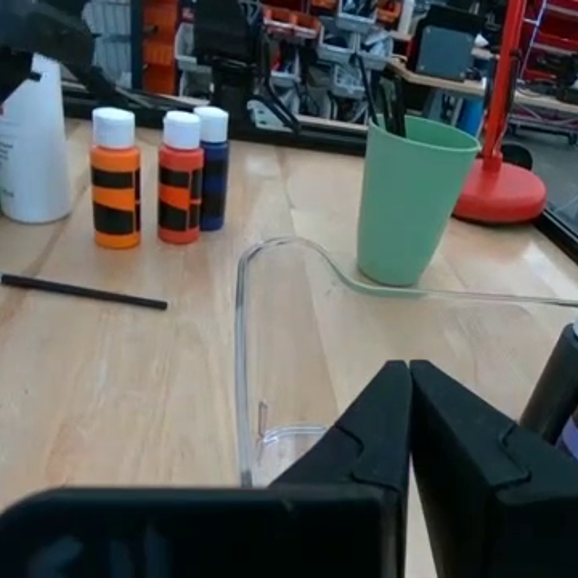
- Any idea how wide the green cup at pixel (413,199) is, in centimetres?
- 7.0 cm
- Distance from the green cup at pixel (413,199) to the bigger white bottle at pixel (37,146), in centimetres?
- 27.0 cm
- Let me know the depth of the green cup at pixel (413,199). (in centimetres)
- 38.6 cm
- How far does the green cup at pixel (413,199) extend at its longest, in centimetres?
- 13.6 cm
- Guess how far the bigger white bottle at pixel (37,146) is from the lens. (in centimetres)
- 36.5 cm
